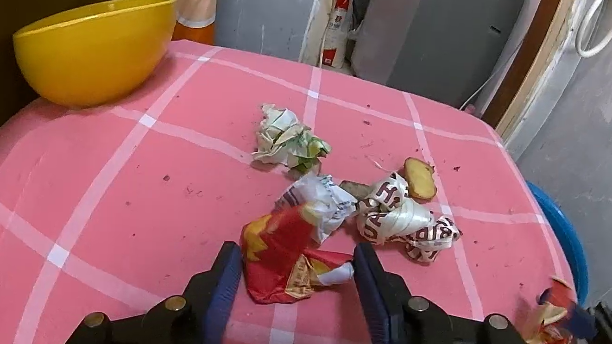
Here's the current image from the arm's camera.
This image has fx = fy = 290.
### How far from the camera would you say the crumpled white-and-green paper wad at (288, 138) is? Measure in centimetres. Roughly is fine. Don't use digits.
Sixteen centimetres.

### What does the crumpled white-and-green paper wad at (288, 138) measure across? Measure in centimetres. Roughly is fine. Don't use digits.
Three centimetres.

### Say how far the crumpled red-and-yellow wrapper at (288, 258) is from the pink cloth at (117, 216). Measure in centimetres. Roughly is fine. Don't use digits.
Eight centimetres.

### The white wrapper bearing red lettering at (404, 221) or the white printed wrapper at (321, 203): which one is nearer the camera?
The white printed wrapper.

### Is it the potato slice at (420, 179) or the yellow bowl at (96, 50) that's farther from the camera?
The potato slice.

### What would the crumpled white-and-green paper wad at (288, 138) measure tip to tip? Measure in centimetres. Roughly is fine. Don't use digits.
Four centimetres.

